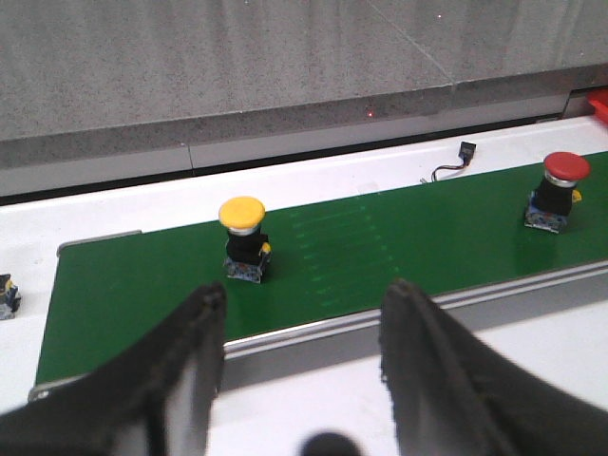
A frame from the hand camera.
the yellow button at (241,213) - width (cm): 3.7
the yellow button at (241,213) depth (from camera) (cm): 39.0
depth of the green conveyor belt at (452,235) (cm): 45.8
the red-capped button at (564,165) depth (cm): 43.4
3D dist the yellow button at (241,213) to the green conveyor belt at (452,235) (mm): 210
